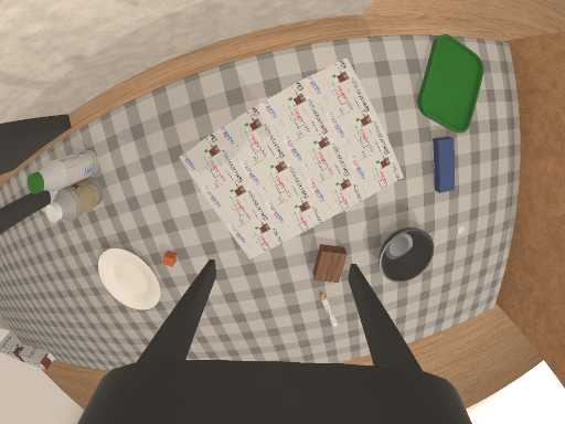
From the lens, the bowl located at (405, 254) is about 17.1 inches away.
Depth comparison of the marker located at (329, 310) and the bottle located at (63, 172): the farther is the marker.
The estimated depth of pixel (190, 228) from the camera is 16.4 inches.
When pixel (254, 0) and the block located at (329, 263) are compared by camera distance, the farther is pixel (254, 0).
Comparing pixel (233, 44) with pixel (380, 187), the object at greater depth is pixel (233, 44).
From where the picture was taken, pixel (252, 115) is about 13.9 inches away.
